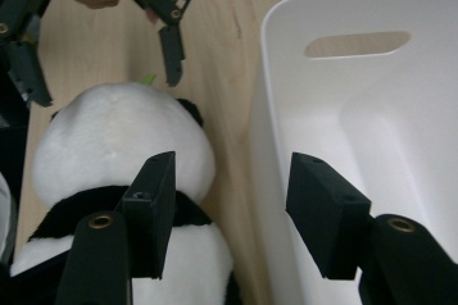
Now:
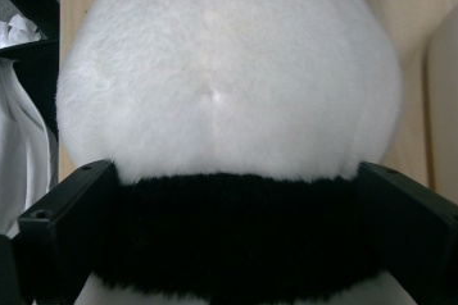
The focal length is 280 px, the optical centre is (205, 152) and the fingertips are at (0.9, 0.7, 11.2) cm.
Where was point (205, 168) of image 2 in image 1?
[106, 183]
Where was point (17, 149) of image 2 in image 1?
out of view
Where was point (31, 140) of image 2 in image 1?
out of view
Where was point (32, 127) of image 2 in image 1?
out of view
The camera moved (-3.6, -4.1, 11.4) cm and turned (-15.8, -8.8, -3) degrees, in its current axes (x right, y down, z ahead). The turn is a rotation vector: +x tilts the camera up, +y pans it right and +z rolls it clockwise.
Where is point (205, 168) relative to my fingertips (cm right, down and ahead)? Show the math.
In image 1: (106, 183)
Lens distortion: small
Corrected for the turn = (106, 183) rotated by (15.8, 8.8, 3) degrees = (152, 101)
Parallax in y = 101 - 168 = -67 px
Pixels from centre = 101 - 152 = -51 px
Depth = (focal length · move down - pixels from centre · move ahead) / parallax = (280 · (-4.1) - (-51) · 11.4) / (-67) = (-1148 - (-581.4)) / (-67) = -566.6 / (-67) = 8.5 cm
Right of the camera = (x - centre x) · depth / focal length = (205 - 205) · 8.5 / 280 = 0.0 cm
Down from the camera = (y - centre y) · depth / focal length = (168 - 152) · 8.5 / 280 = 0.5 cm
Offset = (right, down, depth) - fingertips = (0.0, 0.5, 8.5) - (0.9, 0.7, 11.2) = (-0.9, -0.2, -2.7) cm
Would the fingertips close on that exact spot? maybe
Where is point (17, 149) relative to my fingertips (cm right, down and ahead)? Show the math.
In image 1: out of view, so can't triangulate
Estimated depth ≈ 27.2 cm
Right of the camera = (x - centre x) · depth / focal length = (17 - 205) · 27.2 / 280 = -18.3 cm
Down from the camera = (y - centre y) · depth / focal length = (149 - 152) · 27.2 / 280 = -0.3 cm
Offset = (right, down, depth) - fingertips = (-18.3, -0.3, 27.2) - (0.9, 0.7, 11.2) = (-19.2, -1.0, 16.0) cm
Would the fingertips close on that exact spot? no
